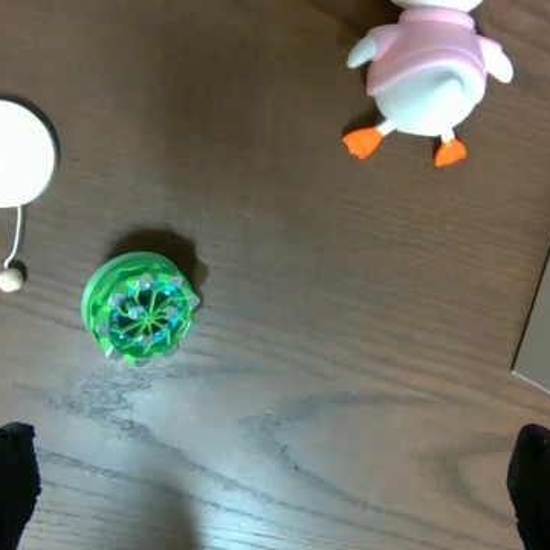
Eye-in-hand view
Q: Would a move to the left bring the gripper in line with the pink-and-white toy at (431,55)?
A: No
Q: How far do I shift left or right to line up with the green toy at (142,300)? Roughly is fine. Don't use digits.
A: Fifty-seven millimetres to the left
Q: Report the depth value at the green toy at (142,300). Roughly is fine. Don't use digits.
A: Two hundred twenty-eight millimetres
Q: Would the pink-and-white toy at (431,55) remain out ahead of the end effector after it moves 90 millimetres forward?
A: Yes
